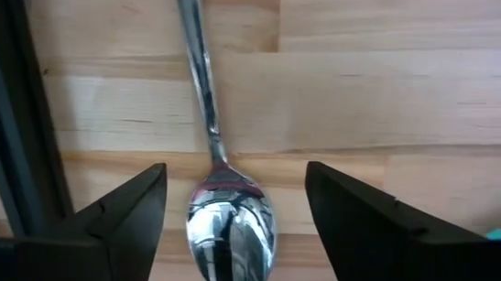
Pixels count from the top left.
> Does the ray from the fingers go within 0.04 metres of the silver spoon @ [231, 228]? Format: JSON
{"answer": true}
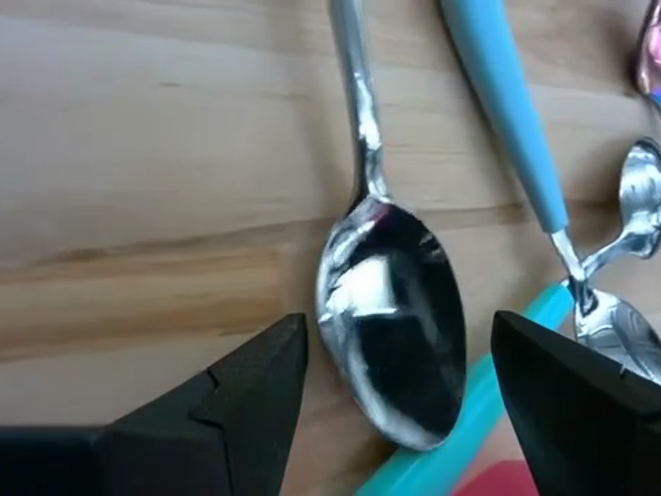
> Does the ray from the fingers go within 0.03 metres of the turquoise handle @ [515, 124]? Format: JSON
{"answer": false}
